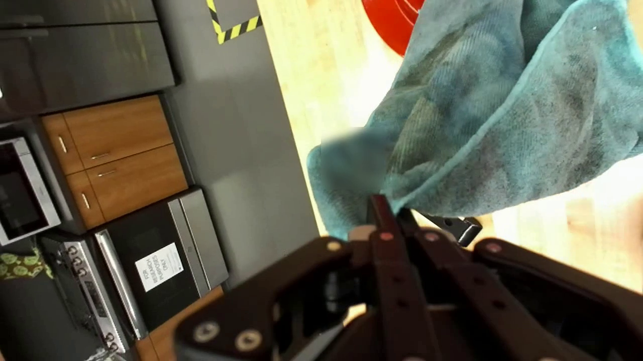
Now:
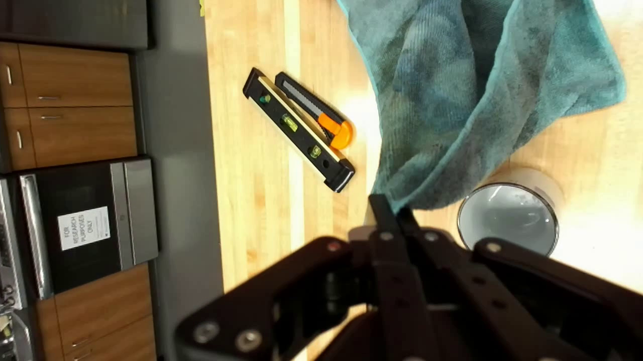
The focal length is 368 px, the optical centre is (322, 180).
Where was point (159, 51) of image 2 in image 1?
[187, 85]
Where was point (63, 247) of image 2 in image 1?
[146, 289]
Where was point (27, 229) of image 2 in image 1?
[113, 280]
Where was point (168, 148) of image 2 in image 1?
[215, 174]
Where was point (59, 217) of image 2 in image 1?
[136, 263]
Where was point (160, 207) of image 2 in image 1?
[219, 231]
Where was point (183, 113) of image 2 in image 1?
[222, 139]
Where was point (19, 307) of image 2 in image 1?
[122, 350]
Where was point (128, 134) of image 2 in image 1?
[176, 170]
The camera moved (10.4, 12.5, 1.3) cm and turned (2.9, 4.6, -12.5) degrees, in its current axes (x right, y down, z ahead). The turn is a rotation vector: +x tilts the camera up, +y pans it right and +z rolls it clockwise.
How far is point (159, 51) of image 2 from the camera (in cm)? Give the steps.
Same point in image 1: (187, 85)
Lens distortion: small
Without the rotation = (187, 85) rotated by (-2.9, -4.6, 12.5) degrees = (177, 71)
Parallax in y = 71 - 51 = 20 px
Pixels from centre = 71 - 180 = -109 px
Depth = (focal length * move down - pixels from centre * move ahead) / parallax = (368 * 12.5 - (-109) * 1.3) / 20 = (4600 - (-141.7)) / 20 = 4741.7 / 20 = 237.1 cm
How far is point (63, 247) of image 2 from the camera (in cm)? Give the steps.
Same point in image 1: (146, 289)
Lens distortion: small
Without the rotation = (146, 289) rotated by (-2.9, -4.6, 12.5) degrees = (82, 268)
Parallax in y = 268 - 247 = 21 px
Pixels from centre = 268 - 180 = 88 px
Depth = (focal length * move down - pixels from centre * move ahead) / parallax = (368 * 12.5 - 88 * 1.3) / 21 = (4600 - 114.4) / 21 = 4485.6 / 21 = 213.6 cm
